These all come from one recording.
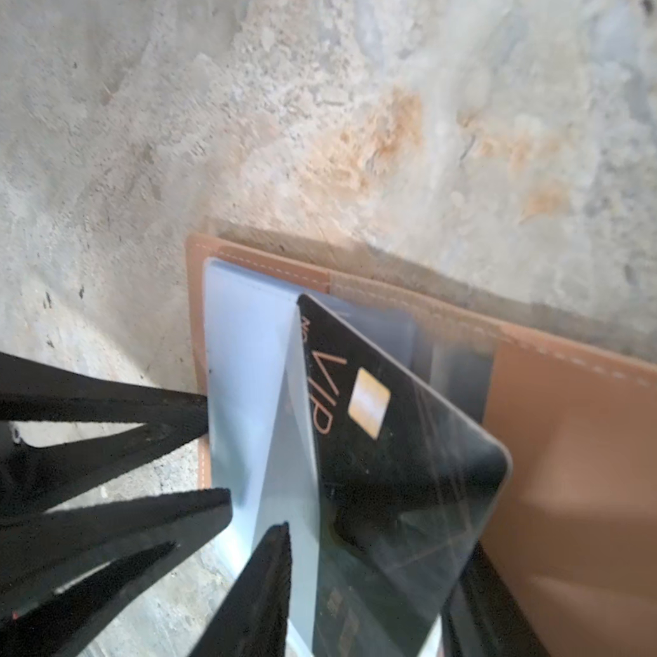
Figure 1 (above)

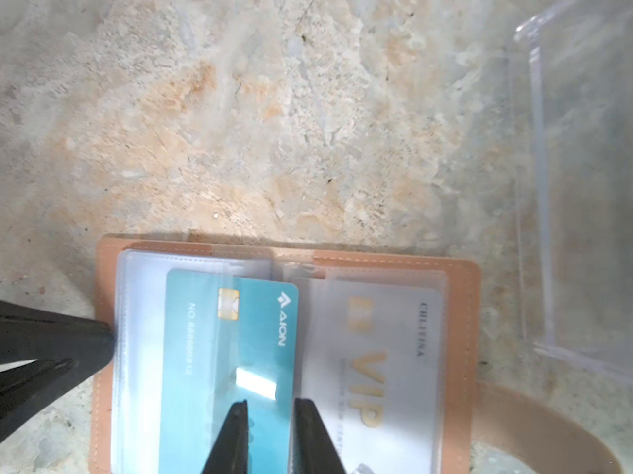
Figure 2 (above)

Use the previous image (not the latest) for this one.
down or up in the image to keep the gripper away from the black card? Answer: down
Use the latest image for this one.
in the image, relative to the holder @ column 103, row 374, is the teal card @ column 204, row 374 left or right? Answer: right
